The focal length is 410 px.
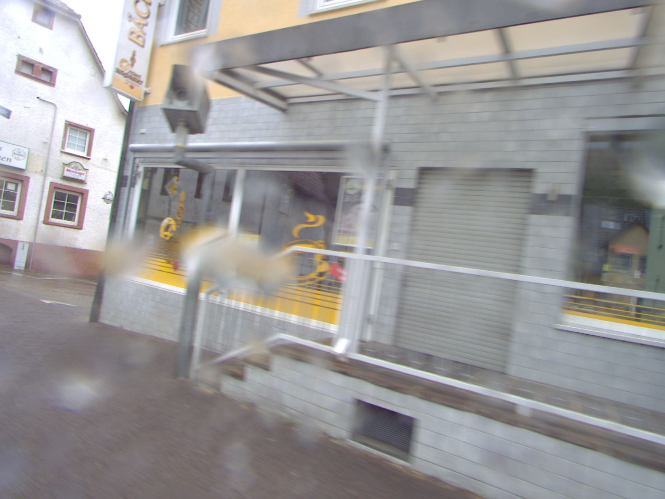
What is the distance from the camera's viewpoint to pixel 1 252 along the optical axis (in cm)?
1538

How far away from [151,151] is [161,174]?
79cm

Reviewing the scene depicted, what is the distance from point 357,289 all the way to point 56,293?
11.1m

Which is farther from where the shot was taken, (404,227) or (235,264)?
(235,264)

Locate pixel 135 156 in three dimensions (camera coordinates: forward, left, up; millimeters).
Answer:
(7233, 3455, 1561)

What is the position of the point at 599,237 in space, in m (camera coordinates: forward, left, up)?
(8.14, -5.28, 0.23)

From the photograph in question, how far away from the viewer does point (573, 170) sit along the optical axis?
4.05 meters

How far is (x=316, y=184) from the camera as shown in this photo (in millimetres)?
8992

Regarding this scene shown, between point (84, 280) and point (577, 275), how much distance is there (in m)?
16.9

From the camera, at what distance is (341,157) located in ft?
16.9

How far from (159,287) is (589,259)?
7.96m

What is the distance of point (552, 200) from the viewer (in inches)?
153

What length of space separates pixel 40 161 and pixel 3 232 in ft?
9.50

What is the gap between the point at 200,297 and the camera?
4.45 m

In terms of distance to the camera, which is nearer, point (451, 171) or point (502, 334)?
point (502, 334)

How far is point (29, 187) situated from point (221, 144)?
44.5 feet

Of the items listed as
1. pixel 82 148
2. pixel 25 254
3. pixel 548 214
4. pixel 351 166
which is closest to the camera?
pixel 548 214

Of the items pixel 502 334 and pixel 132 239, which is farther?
pixel 132 239

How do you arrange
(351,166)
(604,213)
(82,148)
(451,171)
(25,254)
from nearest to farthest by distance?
1. (451,171)
2. (351,166)
3. (604,213)
4. (25,254)
5. (82,148)

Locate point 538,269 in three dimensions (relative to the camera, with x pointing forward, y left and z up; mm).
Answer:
(4099, -2052, -194)

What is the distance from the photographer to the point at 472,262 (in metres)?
4.52

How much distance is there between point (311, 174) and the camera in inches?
233

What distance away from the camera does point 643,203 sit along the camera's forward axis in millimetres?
6357
